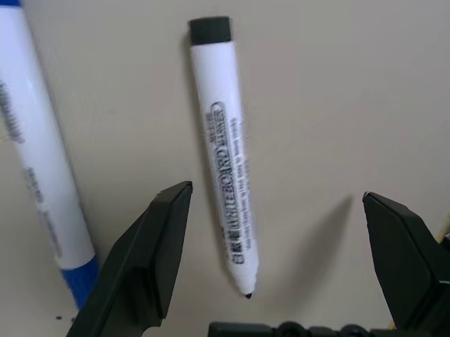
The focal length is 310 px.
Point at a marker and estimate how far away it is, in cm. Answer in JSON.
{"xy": [212, 45], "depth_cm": 11.4}
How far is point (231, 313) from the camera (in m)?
0.182
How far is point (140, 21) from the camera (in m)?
0.116
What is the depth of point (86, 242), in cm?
14.8
